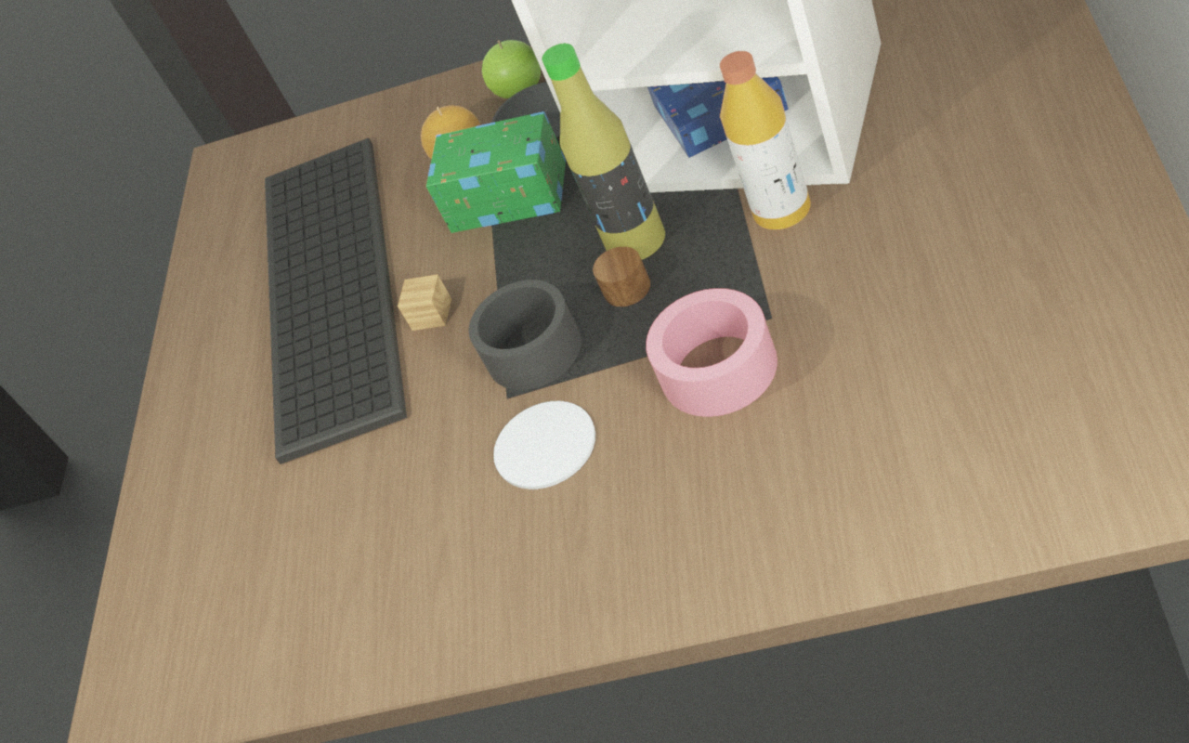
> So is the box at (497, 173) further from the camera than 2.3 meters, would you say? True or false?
False.
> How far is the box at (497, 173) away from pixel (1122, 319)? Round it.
0.6 meters.
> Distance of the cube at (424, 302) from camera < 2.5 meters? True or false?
True.
